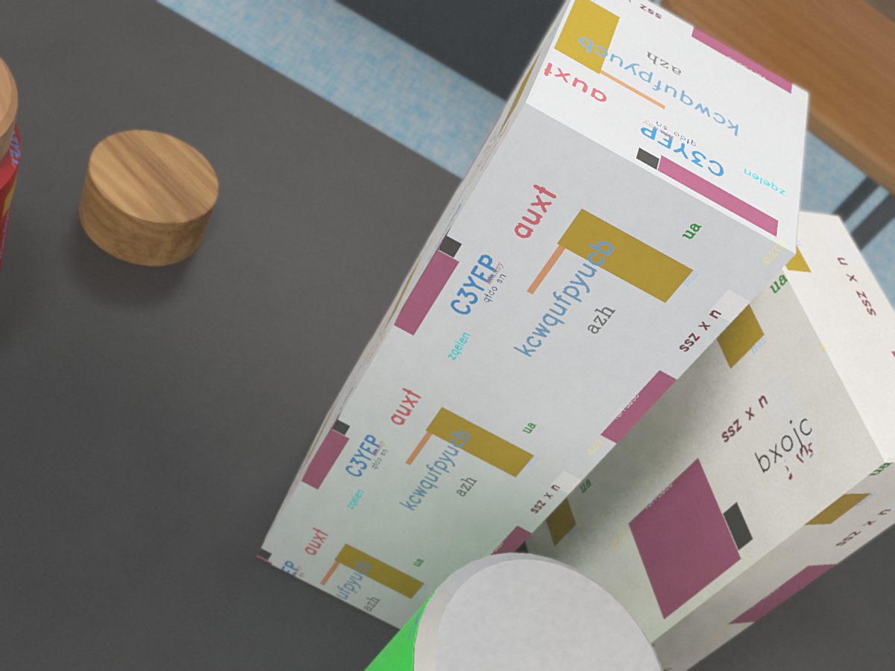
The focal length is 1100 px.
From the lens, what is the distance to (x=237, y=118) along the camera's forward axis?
52.8 cm

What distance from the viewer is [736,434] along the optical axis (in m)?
0.34

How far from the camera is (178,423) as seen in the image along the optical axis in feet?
1.35

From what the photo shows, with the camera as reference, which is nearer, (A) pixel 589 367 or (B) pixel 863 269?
(A) pixel 589 367

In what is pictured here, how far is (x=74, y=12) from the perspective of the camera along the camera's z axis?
1.733 feet

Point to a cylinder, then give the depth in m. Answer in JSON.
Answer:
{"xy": [147, 197], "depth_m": 0.437}

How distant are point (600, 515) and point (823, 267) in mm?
122

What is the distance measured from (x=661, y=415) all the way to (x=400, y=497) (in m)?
0.09

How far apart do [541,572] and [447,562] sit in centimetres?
6.8

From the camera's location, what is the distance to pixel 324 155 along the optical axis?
21.16 inches

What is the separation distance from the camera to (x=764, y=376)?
327 millimetres

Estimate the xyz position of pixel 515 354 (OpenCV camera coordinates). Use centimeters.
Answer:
(1.8, 0.5, 29.0)

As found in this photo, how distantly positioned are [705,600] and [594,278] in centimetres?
13.3

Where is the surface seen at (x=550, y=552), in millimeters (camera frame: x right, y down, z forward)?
(40, 83, 425)

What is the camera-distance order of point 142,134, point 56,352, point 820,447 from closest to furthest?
point 820,447 → point 56,352 → point 142,134

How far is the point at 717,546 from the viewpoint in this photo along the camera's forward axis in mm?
342

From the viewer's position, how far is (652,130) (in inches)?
9.92

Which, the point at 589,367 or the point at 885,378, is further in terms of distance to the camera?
the point at 885,378
